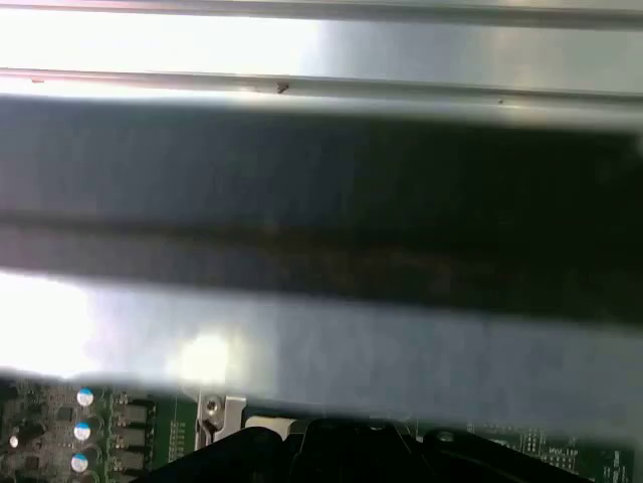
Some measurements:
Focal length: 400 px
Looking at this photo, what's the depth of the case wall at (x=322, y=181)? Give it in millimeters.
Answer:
The case wall at (x=322, y=181) has a depth from the camera of 192 millimeters.
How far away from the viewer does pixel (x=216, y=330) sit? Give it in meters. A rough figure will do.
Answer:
Pixel (x=216, y=330) sits 0.18 meters from the camera.
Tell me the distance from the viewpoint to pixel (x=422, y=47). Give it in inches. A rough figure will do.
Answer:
The distance from the camera to pixel (x=422, y=47) is 8 inches.
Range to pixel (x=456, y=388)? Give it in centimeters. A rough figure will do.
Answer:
In this image, the depth of pixel (x=456, y=388) is roughly 17 centimeters.
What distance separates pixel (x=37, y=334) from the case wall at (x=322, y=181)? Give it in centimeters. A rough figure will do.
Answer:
distance from pixel (x=37, y=334) to the case wall at (x=322, y=181) is roughly 15 centimeters
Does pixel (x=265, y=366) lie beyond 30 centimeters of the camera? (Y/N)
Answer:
N
